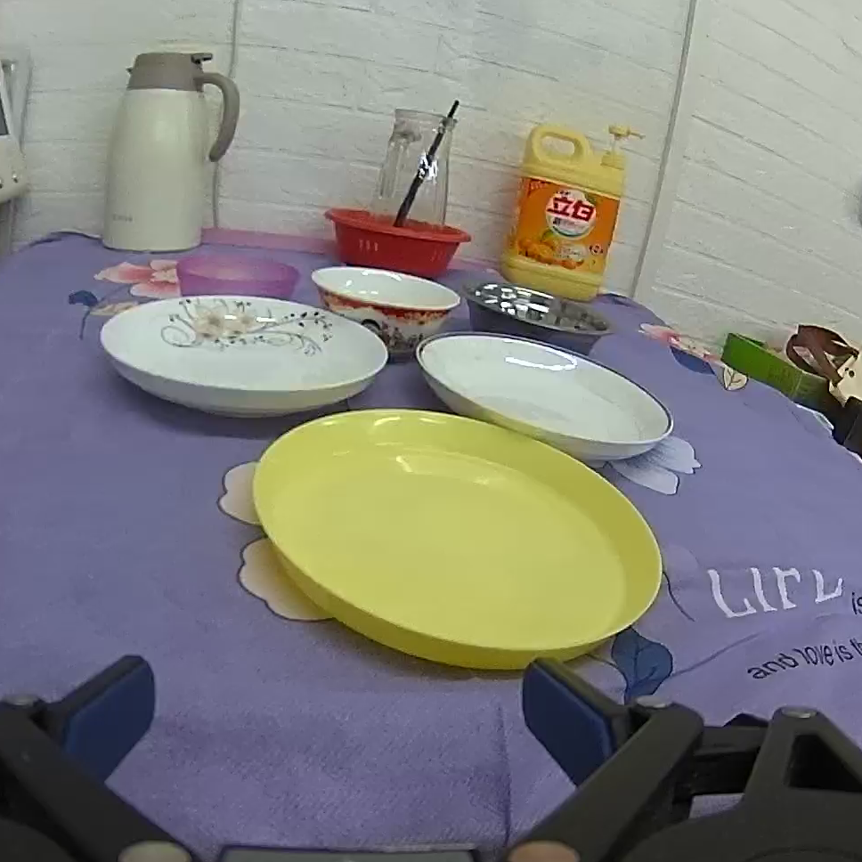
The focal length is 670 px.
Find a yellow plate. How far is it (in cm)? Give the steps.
Position in the image: (448, 537)
Endpoints: (253, 483), (654, 597)
Span in pixels = √((654 − 253)² + (597 − 483)²) = 417 px
True span ≈ 17.4 cm
Distance = focal length × true span ÷ span in pixels = 670 × 17.4 ÷ 417 = 28.0 cm
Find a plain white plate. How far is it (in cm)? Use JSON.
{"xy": [547, 393], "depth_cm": 46.8}
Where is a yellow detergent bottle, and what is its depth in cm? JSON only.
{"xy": [566, 204], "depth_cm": 79.5}
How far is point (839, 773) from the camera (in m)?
0.069
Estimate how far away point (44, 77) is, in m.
0.714
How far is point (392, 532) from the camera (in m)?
0.292
